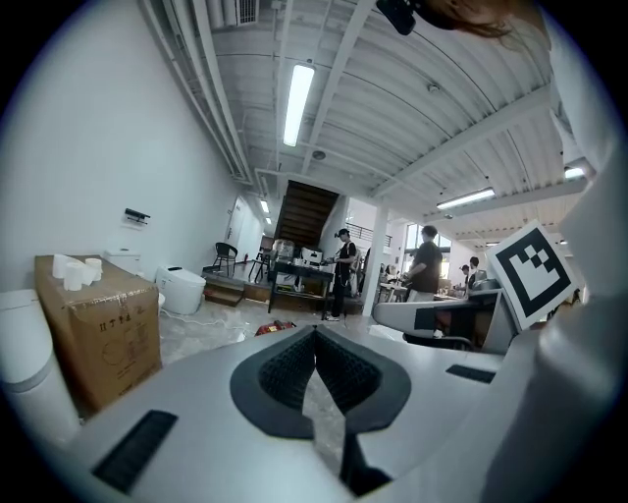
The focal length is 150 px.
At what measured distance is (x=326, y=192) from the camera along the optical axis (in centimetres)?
357.4

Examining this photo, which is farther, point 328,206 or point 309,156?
point 328,206

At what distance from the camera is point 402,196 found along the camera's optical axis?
3.074 metres

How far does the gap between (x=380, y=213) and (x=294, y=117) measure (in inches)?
106.96

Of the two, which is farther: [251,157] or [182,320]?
[251,157]

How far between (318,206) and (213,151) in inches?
106.20

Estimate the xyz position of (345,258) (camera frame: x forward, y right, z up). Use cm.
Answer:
(261.1, 59.5, -8.6)

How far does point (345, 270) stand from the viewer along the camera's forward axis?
262.1 centimetres

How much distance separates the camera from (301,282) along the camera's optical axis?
2.785m

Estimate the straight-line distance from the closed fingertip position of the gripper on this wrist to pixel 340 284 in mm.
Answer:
2602

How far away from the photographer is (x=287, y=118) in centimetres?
134.9

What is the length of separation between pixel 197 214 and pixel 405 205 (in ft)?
15.062

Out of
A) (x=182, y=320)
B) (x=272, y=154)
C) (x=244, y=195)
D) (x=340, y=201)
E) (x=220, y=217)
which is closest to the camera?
(x=182, y=320)

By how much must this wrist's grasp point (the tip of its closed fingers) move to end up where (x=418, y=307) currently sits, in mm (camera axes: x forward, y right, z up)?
(6, 90, 5)

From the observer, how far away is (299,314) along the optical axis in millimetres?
2550

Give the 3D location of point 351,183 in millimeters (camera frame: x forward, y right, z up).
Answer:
(3051, 869, 1572)

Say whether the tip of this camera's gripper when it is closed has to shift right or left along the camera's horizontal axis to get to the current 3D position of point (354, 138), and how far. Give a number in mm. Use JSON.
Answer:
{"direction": "right", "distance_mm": 620}

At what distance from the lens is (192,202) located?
1890 millimetres

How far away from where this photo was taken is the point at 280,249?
3769 millimetres

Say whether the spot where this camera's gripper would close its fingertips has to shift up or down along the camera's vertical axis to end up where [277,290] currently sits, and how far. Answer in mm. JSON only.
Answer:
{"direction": "down", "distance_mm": 589}

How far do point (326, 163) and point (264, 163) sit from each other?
1326 millimetres

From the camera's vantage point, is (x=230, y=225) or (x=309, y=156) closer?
(x=309, y=156)

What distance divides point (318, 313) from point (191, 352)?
2226mm

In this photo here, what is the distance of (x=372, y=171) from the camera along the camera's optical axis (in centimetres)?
253.9

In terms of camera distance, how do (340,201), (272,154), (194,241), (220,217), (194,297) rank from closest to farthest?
(194,297), (194,241), (272,154), (220,217), (340,201)

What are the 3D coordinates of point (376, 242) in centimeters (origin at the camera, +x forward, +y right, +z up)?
(327.9, 147.8, 27.6)

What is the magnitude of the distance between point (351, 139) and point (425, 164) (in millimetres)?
1187
